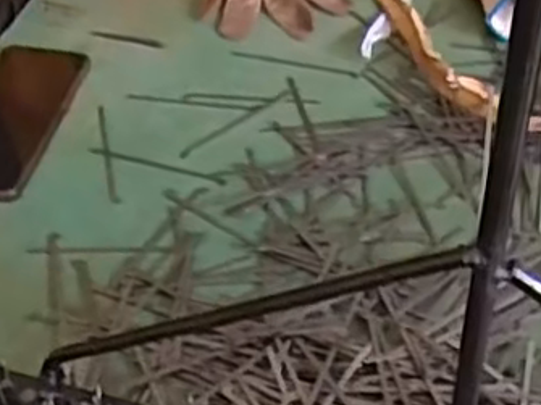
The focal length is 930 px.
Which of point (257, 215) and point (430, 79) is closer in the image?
point (257, 215)

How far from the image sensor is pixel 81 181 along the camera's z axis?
69.9 cm

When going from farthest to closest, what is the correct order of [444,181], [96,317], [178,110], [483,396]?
1. [178,110]
2. [444,181]
3. [96,317]
4. [483,396]

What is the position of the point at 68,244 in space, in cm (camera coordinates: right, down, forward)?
(-14.1, 2.9, 66.0)

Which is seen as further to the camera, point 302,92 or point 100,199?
point 302,92

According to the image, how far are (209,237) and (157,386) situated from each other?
12.5 centimetres

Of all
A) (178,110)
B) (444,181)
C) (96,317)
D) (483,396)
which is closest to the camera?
(483,396)

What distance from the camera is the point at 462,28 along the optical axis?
799 millimetres

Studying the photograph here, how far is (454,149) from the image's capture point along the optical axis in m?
0.695

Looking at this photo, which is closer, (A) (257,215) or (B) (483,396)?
(B) (483,396)

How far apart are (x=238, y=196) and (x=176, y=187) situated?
4.6 centimetres

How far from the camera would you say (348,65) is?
77.3cm

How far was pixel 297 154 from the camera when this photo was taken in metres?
0.708

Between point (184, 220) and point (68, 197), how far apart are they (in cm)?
9.0

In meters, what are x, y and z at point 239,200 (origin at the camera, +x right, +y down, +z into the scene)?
(-0.022, -0.001, 0.678)

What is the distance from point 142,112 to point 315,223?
190 mm

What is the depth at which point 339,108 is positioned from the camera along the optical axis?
744mm

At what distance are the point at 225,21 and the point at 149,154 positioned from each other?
0.175 meters

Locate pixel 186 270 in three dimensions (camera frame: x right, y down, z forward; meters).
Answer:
(-0.056, 0.045, 0.628)

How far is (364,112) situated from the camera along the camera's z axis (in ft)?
2.417

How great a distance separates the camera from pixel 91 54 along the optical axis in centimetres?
80.8

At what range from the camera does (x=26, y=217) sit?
0.681 metres

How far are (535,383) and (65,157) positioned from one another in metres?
0.383
